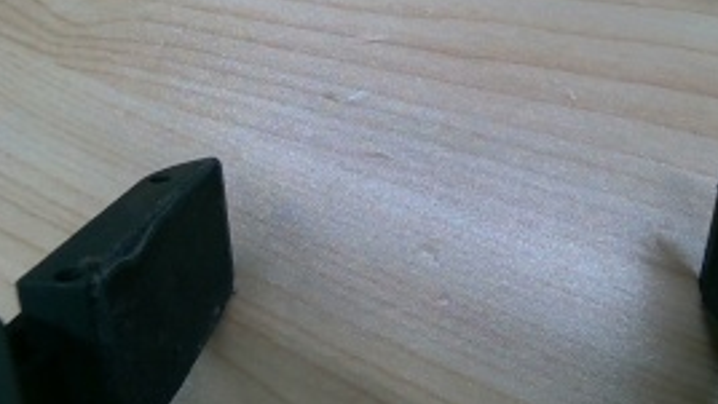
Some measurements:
In camera coordinates, the point at (81, 28) has a depth of 132 mm.
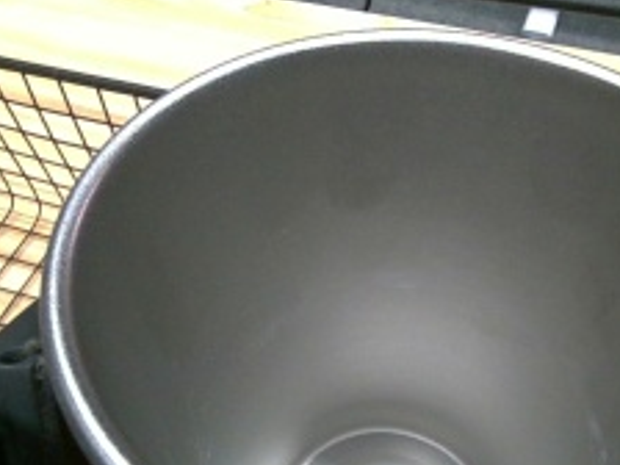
In camera coordinates, the point at (125, 114) has a depth of 283 mm.
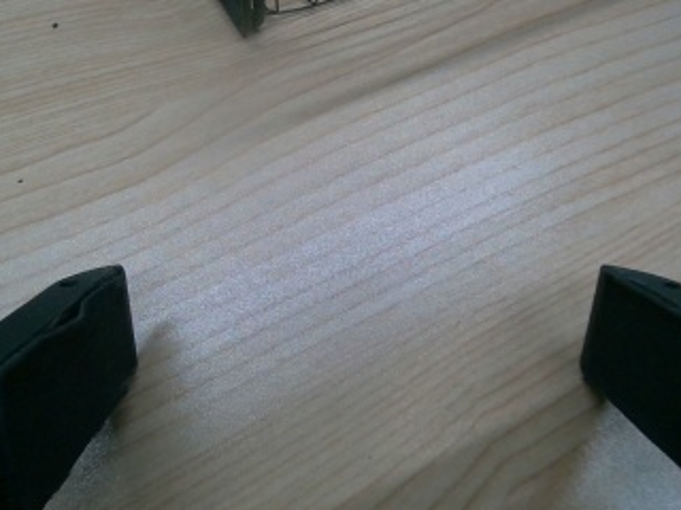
In camera coordinates, the point at (669, 196) has a depth of 122 mm.
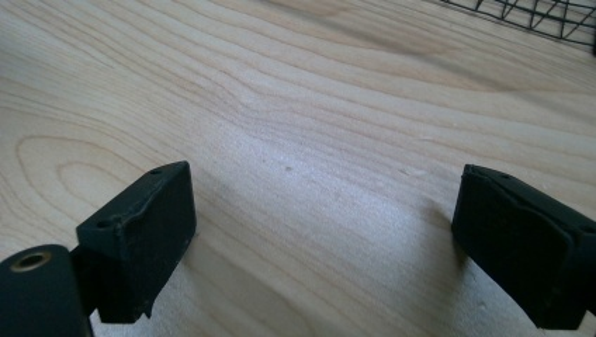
In camera coordinates, the point at (284, 20) has a depth of 143 mm.
